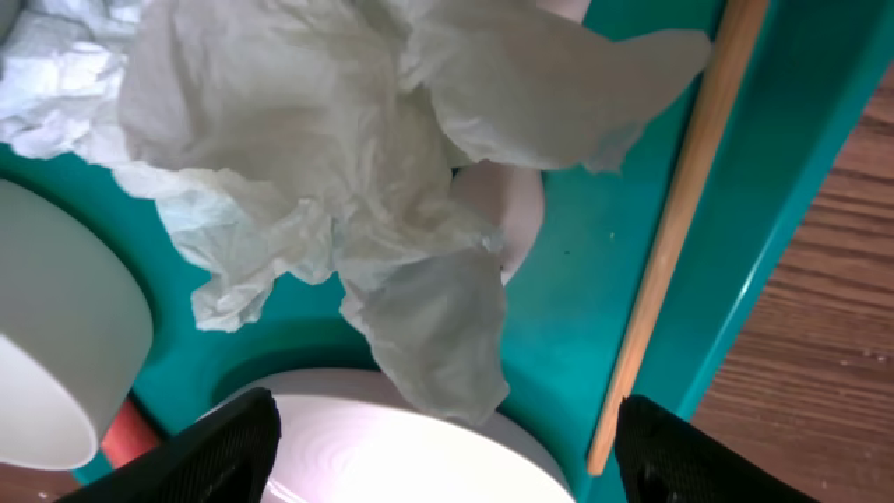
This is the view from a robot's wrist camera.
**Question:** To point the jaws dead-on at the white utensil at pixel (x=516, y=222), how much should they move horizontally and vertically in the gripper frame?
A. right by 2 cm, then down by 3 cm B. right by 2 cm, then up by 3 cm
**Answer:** B

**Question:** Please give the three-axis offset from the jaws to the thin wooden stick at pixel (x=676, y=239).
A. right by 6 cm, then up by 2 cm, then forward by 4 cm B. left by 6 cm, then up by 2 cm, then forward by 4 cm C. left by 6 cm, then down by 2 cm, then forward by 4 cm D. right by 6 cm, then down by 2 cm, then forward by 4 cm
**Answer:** A

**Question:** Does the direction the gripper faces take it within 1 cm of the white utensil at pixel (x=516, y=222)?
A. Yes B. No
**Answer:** B

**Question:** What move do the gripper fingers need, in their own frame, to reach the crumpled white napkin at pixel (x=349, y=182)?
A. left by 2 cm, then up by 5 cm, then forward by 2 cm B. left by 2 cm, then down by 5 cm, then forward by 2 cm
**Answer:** A

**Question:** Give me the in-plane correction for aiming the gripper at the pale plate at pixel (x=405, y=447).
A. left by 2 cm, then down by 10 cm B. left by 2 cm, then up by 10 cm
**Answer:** A

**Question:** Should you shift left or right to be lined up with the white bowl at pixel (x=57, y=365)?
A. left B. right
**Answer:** A

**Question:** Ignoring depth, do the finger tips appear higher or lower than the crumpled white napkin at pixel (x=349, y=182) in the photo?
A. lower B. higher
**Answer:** A

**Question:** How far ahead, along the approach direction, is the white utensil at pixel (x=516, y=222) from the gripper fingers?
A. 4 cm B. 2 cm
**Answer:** A

